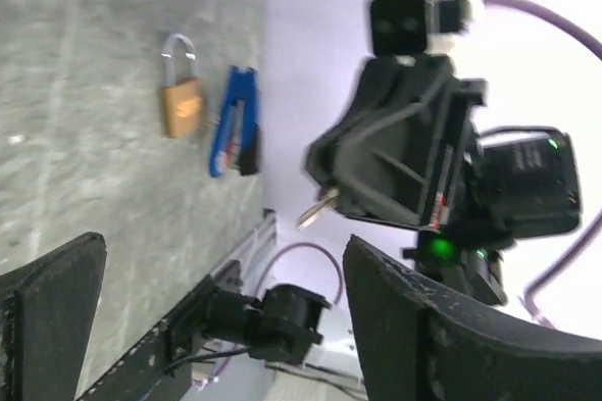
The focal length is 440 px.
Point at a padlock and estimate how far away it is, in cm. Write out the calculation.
Location: (181, 93)
Opposite edges: (176, 33), (186, 134)
Span in the image = sqrt((186 - 176)**2 + (134 - 33)**2) = 101 px
Physical span ~ 10.2 cm
Distance = focal length * physical span / span in the image = 440 * 10.2 / 101 = 44.4 cm
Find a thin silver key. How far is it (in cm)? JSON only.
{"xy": [328, 200], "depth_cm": 24.4}
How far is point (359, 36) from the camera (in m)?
0.69
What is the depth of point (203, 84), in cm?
52.0
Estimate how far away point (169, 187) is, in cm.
47.4
